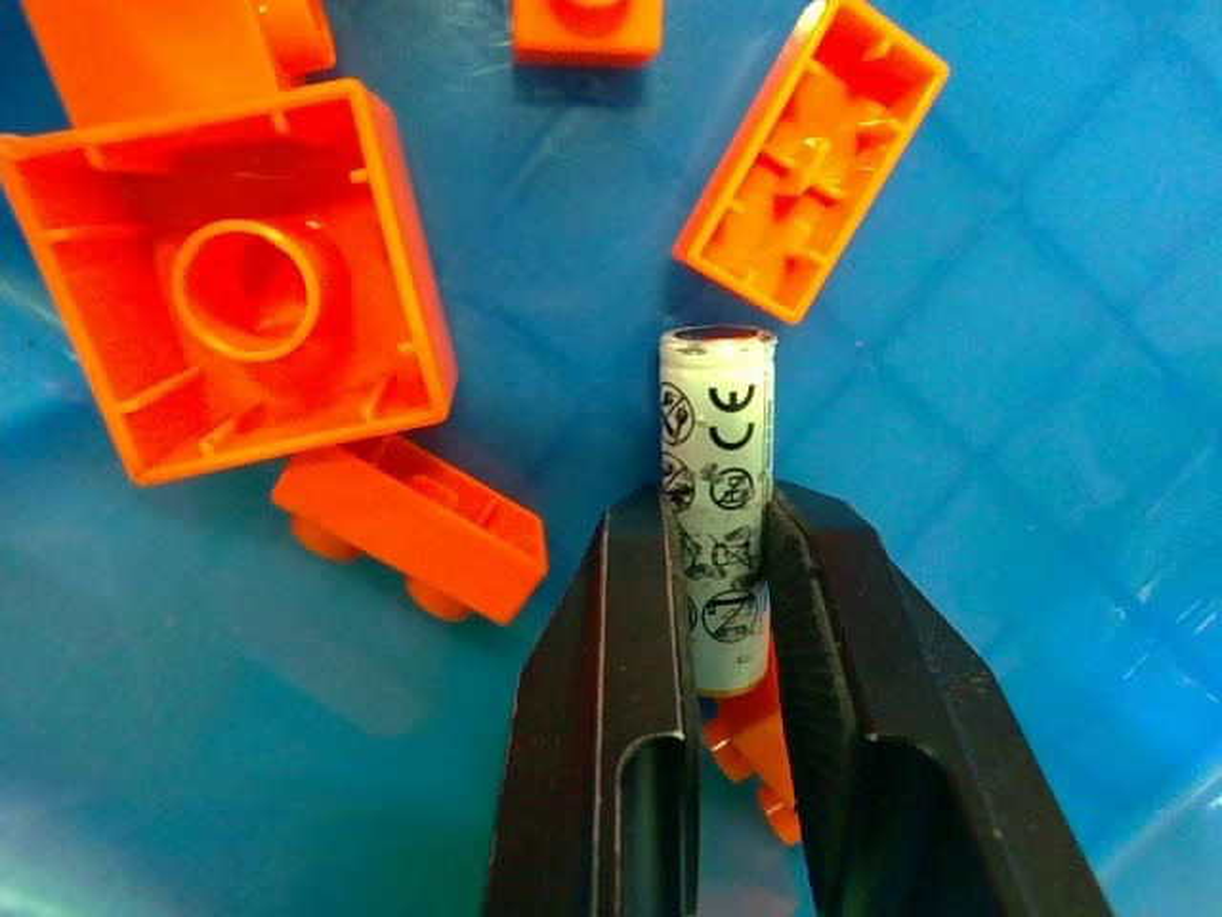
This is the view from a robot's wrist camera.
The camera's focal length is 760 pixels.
[request] Check the length of the battery. Report lengths in inches.
[reply] 2.0 inches
